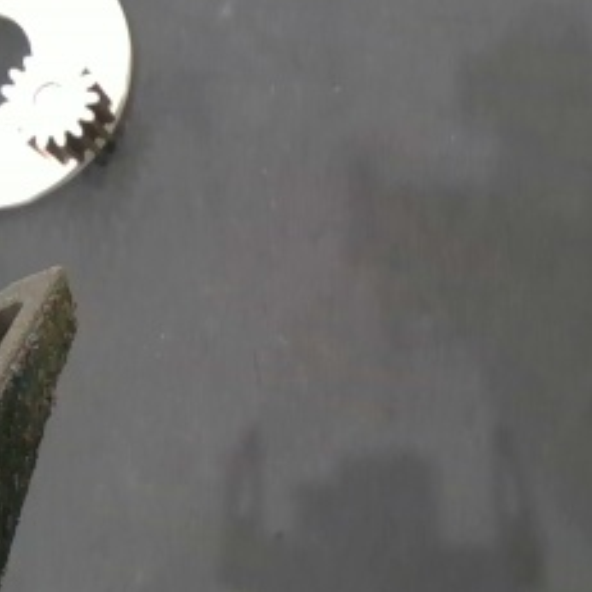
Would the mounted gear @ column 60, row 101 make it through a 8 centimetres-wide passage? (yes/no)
yes
